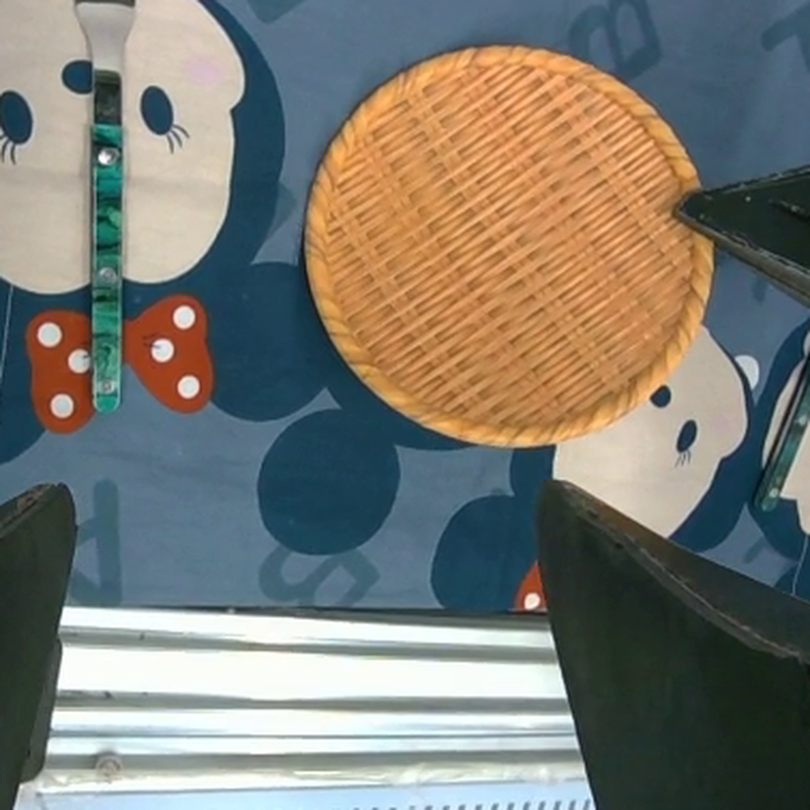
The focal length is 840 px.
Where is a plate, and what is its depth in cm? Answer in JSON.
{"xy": [511, 238], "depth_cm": 38.7}
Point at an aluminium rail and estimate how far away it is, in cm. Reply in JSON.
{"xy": [309, 663], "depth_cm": 41.2}
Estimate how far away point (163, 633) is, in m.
0.383
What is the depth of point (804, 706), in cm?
6.8
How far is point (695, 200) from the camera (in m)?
0.369
